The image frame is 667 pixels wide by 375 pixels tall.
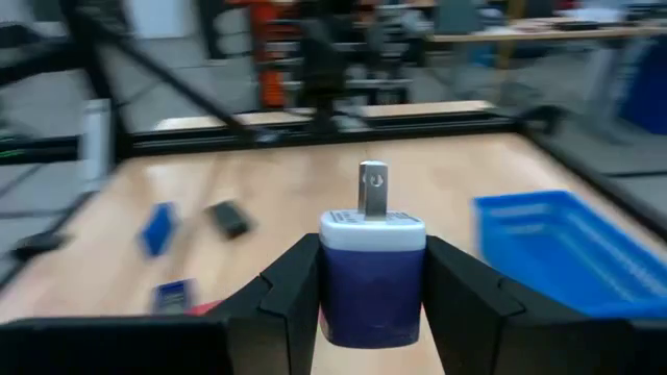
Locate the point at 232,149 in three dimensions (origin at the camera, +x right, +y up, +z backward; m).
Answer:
(-0.186, 0.075, -0.611)

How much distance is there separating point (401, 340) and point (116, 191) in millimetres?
548

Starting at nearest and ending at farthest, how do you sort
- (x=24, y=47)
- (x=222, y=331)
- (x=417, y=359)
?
(x=222, y=331) → (x=417, y=359) → (x=24, y=47)

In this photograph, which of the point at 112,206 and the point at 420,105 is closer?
the point at 112,206

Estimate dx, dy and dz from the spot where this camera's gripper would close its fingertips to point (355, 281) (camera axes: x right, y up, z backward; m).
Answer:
(-0.005, -0.005, 0.020)

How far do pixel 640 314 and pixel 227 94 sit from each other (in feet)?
10.775

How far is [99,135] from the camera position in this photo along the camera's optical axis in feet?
1.744

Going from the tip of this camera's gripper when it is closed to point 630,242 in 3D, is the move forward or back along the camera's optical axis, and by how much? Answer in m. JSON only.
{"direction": "forward", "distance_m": 0.191}

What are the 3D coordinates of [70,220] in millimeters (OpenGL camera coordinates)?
(-359, -40, -453)

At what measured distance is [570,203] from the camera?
1.188 feet

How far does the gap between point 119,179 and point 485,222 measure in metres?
0.540

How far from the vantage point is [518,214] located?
375 mm

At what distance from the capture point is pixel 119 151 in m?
0.582

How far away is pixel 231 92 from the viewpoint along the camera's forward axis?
124.62 inches

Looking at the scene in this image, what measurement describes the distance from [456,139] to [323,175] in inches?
10.59

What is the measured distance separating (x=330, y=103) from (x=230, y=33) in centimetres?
222.6

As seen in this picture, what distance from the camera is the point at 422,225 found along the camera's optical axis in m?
0.091

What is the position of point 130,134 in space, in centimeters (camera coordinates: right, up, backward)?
(-36.1, 9.8, -59.0)

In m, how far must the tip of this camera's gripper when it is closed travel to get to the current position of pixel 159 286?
0.300

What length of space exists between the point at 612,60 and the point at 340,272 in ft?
10.443

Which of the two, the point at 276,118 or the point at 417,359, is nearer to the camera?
the point at 417,359

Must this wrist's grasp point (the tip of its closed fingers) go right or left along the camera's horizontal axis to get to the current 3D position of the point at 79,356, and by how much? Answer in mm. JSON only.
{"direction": "left", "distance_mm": 38}

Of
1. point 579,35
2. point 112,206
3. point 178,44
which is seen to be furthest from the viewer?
point 178,44

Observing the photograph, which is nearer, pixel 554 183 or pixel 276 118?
pixel 554 183

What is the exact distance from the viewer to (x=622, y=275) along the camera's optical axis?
30.4 cm

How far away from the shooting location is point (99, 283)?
0.356 m

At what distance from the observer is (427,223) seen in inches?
16.59
